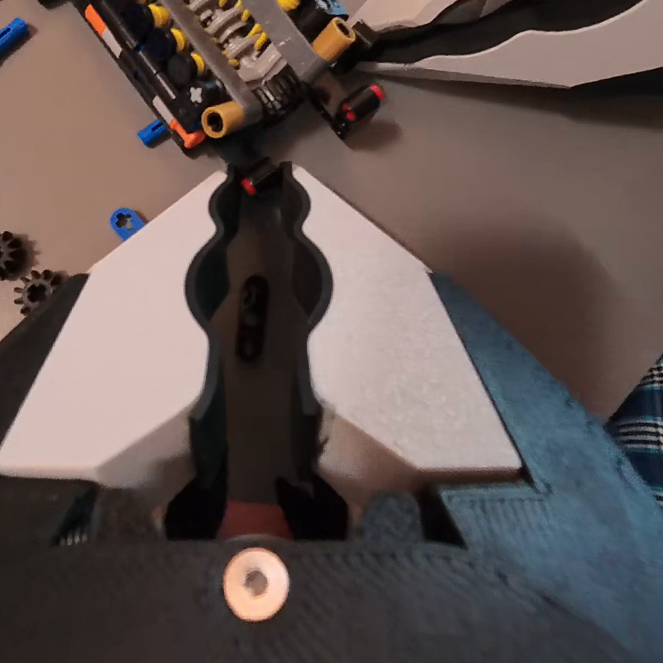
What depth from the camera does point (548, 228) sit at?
173 millimetres

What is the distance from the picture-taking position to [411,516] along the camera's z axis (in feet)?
0.212

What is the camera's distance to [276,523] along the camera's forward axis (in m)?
0.148

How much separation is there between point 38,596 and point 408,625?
34 mm

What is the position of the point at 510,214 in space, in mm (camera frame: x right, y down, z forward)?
(56, -39, 170)

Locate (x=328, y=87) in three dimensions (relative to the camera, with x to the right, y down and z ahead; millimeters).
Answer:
(-1, -69, 137)

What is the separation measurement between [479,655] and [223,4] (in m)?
0.141

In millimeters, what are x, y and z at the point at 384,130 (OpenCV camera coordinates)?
(17, -65, 159)

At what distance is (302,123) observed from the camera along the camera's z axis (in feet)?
0.498

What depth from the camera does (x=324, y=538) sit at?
0.152 m

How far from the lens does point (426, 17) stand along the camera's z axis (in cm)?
13.3

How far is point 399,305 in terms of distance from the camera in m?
0.090

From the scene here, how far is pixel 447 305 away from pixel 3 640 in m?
0.072

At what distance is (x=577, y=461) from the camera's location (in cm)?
7.3

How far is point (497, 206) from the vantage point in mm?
169
